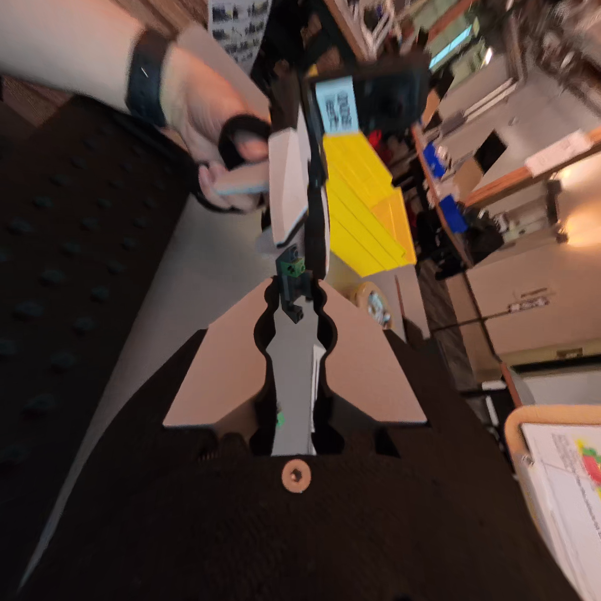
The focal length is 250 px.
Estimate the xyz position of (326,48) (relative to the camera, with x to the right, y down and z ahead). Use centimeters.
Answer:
(12.4, -118.8, 118.7)

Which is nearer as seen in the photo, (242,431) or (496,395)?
(242,431)

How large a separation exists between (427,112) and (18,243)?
3.787 metres

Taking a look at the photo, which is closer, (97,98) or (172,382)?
(172,382)

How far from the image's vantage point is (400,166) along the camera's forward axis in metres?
4.682

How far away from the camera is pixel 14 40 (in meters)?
0.163

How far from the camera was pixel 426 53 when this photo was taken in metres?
0.166

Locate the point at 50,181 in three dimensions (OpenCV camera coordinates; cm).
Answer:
(-15.7, -7.4, 15.8)

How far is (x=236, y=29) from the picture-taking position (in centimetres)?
104.9

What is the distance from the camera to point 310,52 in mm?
1206

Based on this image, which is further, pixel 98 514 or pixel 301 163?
pixel 301 163

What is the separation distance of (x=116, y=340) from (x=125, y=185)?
0.392 feet

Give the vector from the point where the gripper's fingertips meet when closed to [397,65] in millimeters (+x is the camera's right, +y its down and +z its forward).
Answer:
(67, -145, 17)

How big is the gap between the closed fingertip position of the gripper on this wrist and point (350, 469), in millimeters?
113

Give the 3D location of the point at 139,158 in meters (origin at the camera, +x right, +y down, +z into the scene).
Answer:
(-0.133, -0.117, 0.209)

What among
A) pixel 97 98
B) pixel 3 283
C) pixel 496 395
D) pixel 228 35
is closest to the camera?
pixel 3 283

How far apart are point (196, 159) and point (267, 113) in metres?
0.306

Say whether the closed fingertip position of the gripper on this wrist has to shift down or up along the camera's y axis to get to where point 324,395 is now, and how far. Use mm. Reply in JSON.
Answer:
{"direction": "down", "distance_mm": 40}

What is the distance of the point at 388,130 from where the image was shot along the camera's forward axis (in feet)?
0.671

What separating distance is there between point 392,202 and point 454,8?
23.400 feet

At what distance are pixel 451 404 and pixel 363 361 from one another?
0.084 ft

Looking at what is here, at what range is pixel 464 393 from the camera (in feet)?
5.728

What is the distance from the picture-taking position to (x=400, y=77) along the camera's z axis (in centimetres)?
17.3

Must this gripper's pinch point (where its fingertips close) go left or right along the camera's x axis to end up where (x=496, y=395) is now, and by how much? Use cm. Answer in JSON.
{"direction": "right", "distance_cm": 108.6}

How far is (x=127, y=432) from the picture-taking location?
0.062m

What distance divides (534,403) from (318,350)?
2.129m

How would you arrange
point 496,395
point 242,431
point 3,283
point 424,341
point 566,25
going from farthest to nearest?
point 566,25
point 496,395
point 424,341
point 3,283
point 242,431
